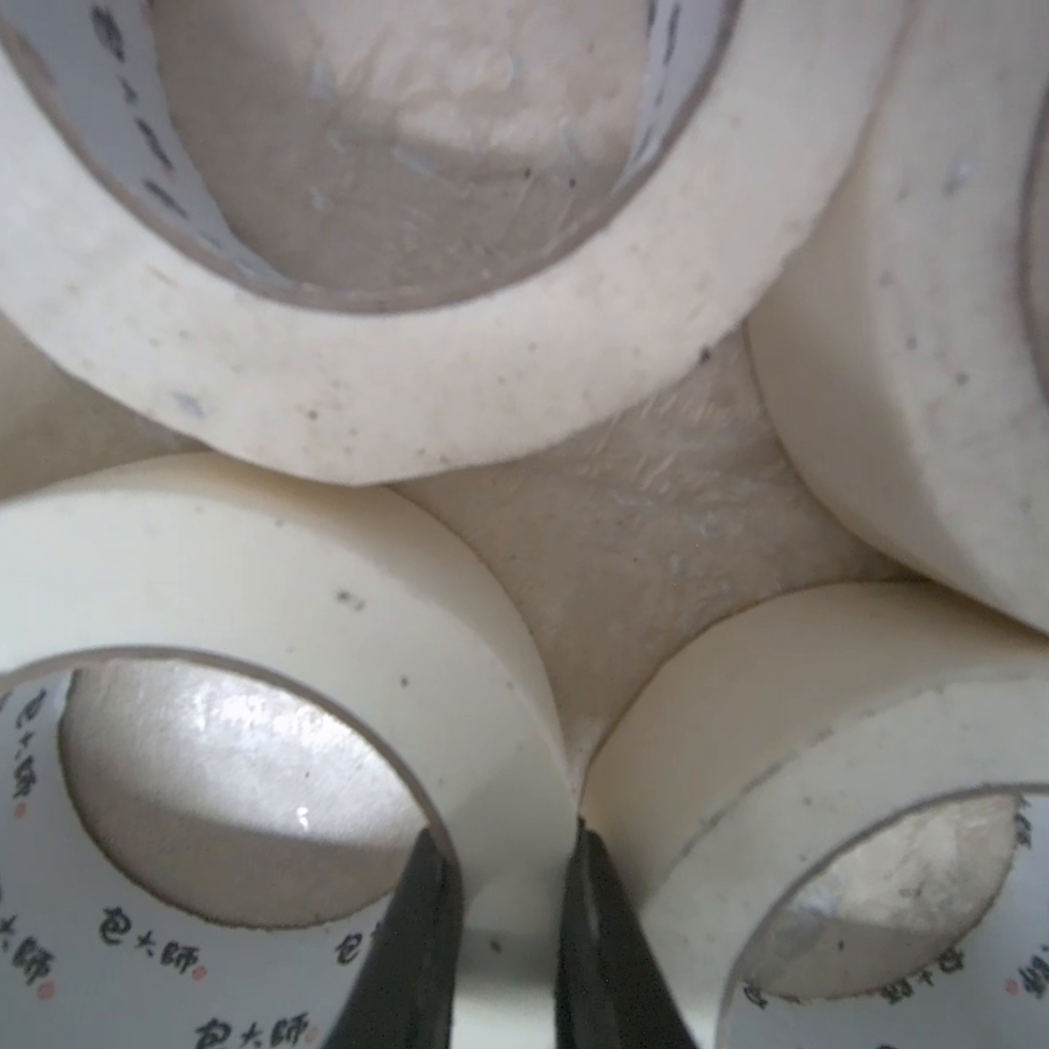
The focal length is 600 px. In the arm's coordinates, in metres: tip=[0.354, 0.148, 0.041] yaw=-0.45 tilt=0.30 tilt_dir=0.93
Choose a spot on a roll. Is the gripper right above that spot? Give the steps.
Roll: at (853, 705)
Where the gripper would land: (512, 869)
Offset right in the image ~ 0.047 m
Offset up in the image ~ 0.029 m
Image right, in the arm's axes = (cos(yaw), sin(yaw)) = (cos(-0.45), sin(-0.45)) = (0.900, -0.435)
Image up, in the arm's axes = (-sin(yaw), cos(yaw)) = (0.435, 0.900)
Move = offset right * image right + offset up * image up = 0.047 * (0.900, -0.435) + 0.029 * (0.435, 0.900) = (0.055, 0.006) m
Goal = tip + move = (0.354, 0.148) + (0.055, 0.006) = (0.409, 0.154) m
Distance to move = sqrt(0.055**2 + 0.006**2) = 0.055 m
Lined up (within 0.02 m)? 0.055 >= 0.02, so no
